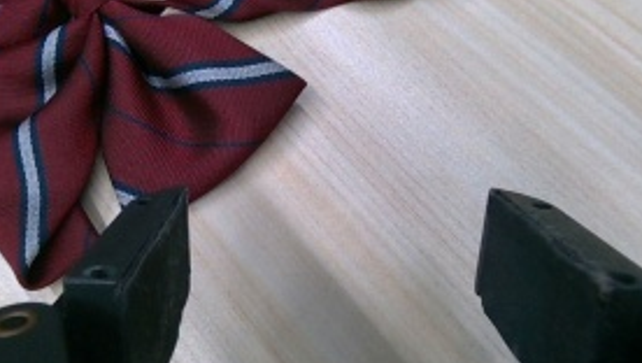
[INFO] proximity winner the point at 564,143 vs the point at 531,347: point at 531,347
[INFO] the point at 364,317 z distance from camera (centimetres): 13
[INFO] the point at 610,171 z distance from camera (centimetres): 13
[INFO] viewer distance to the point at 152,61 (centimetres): 13
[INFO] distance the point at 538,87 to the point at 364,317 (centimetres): 8
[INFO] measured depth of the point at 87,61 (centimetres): 13
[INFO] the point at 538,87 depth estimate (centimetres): 14
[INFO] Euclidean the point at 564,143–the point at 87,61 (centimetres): 13
